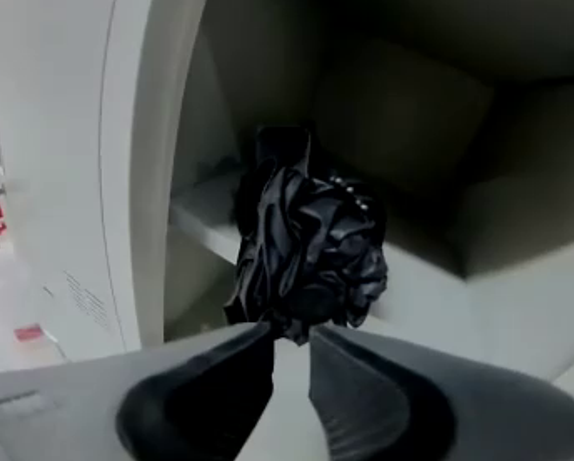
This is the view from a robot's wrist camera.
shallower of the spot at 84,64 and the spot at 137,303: spot at 84,64
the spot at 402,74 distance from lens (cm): 35.7
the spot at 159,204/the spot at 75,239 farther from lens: spot at 75,239
